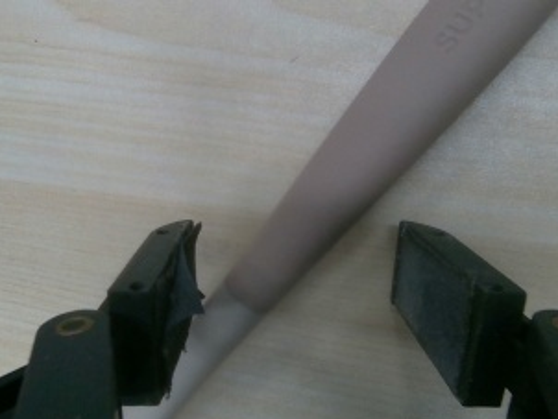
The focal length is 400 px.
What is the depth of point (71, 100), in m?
0.132
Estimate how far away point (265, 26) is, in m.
0.115
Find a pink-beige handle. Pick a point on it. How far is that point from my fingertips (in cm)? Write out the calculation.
Where the fingertips would meet: pixel (289, 244), depth ≈ 11.2 cm
Pink-beige handle: pixel (464, 37), depth ≈ 9.3 cm
Forward = object depth - fingertip depth = 9.3 - 11.2 = -1.9 cm
Right of the fingertips ≈ 3.9 cm
Down from the fingertips ≈ -4.9 cm
Distance = sqrt(forward^2 + right^2 + down^2) = sqrt((-1.9)^2 + 3.9^2 + (-4.9)^2) = 6.5 cm
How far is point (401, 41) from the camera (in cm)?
10.1
